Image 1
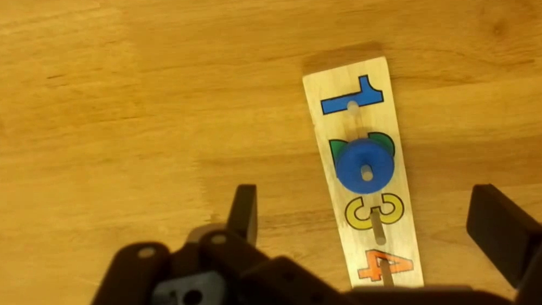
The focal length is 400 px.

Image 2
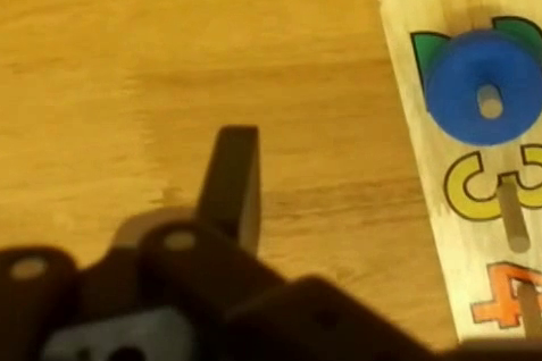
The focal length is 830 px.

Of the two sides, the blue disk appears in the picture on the right.
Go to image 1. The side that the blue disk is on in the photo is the right.
